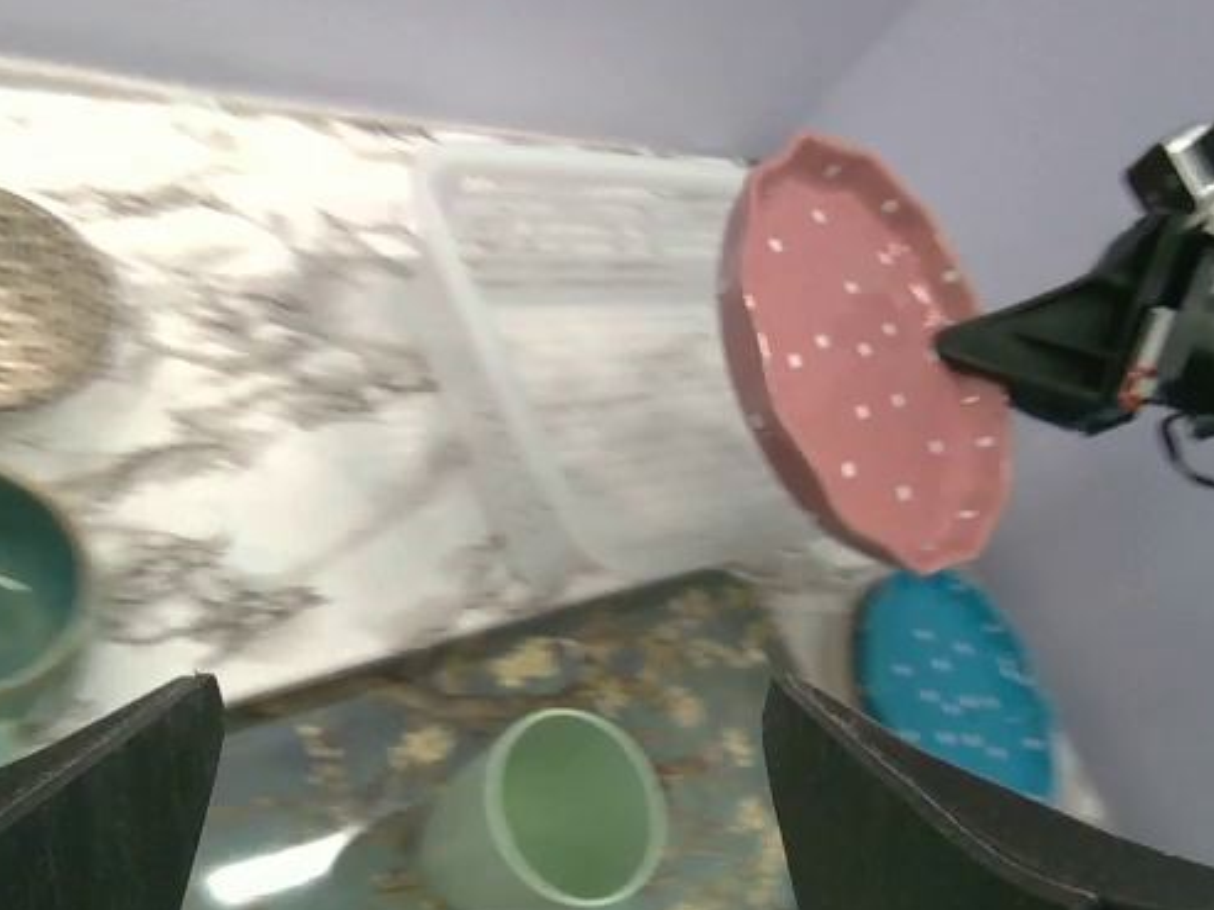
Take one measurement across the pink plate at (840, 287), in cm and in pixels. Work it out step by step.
Real size ~ 19.4 cm
Edge pixels: (792, 143), (927, 571)
Apparent size = sqrt((927 - 792)**2 + (571 - 143)**2) = 449 px
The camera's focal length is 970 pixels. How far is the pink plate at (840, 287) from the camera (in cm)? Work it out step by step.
Depth = focal length * real size / apparent size = 970 * 19.4 / 449 = 41.9 cm
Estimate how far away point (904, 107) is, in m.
0.82
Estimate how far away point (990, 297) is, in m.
0.79
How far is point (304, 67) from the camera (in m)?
0.62
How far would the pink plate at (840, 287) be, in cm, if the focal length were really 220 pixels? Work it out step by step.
Depth = focal length * real size / apparent size = 220 * 19.4 / 449 = 9.5 cm
